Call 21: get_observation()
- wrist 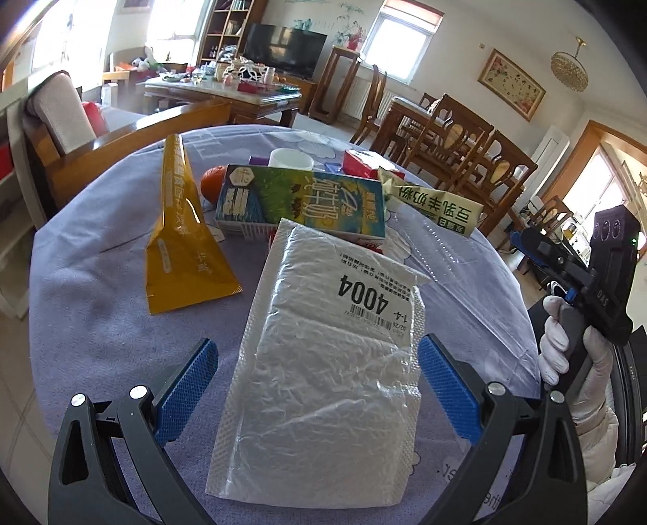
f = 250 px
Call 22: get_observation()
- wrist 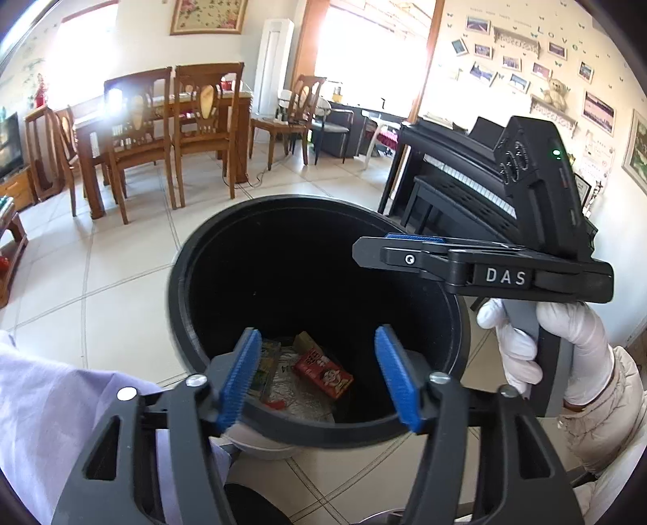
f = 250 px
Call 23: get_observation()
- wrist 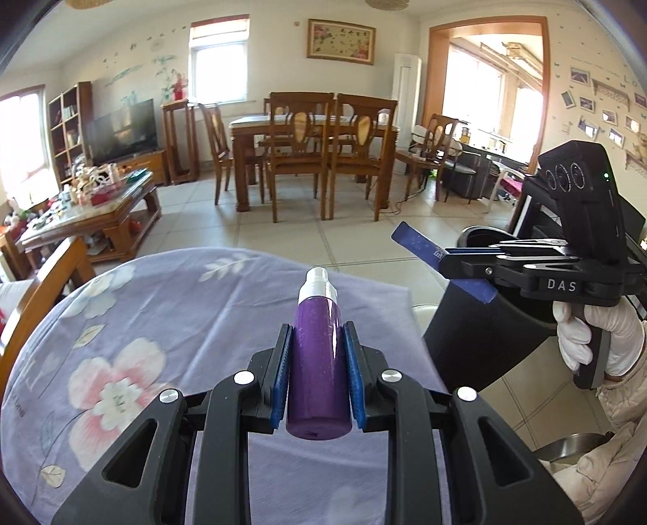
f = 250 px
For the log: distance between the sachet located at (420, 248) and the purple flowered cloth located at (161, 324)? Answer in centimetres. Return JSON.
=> {"result_cm": 26.5}
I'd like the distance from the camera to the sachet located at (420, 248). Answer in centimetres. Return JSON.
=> {"result_cm": 17.8}
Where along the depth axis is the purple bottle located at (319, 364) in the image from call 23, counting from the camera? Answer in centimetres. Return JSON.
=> {"result_cm": 8.9}
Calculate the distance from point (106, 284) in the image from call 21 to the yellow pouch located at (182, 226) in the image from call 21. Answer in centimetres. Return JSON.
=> {"result_cm": 7.8}
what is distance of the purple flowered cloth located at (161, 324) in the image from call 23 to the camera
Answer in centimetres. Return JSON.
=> {"result_cm": 23.1}
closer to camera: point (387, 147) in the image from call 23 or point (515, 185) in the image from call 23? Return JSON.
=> {"result": "point (387, 147) in the image from call 23"}
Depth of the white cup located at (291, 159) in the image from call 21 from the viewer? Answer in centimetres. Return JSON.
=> {"result_cm": 23.6}
